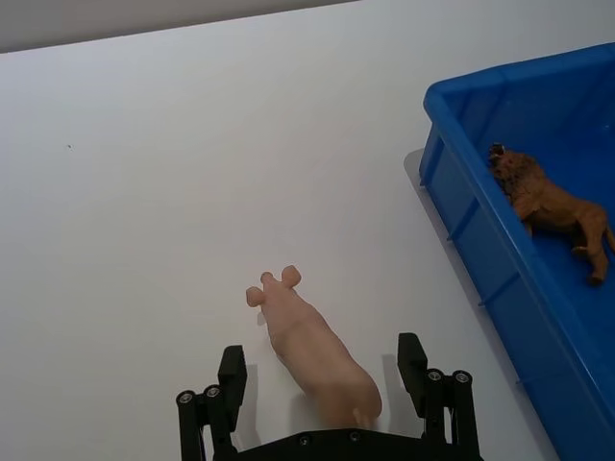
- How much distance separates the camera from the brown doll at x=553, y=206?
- 233 millimetres
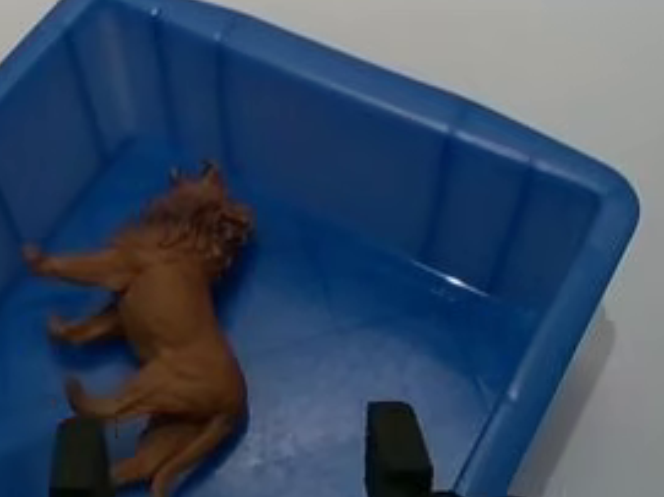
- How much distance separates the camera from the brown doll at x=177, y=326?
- 275 millimetres
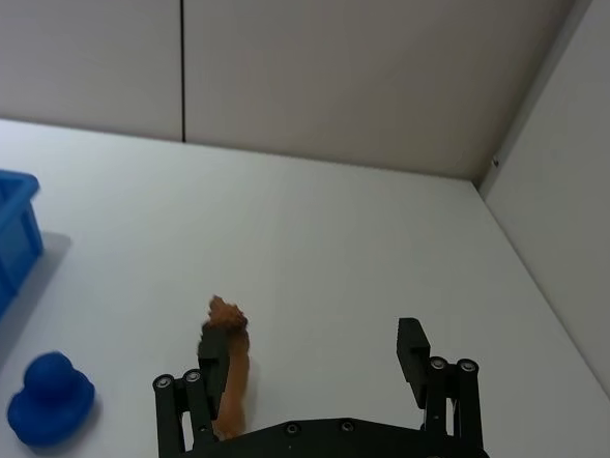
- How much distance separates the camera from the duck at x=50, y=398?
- 243 millimetres
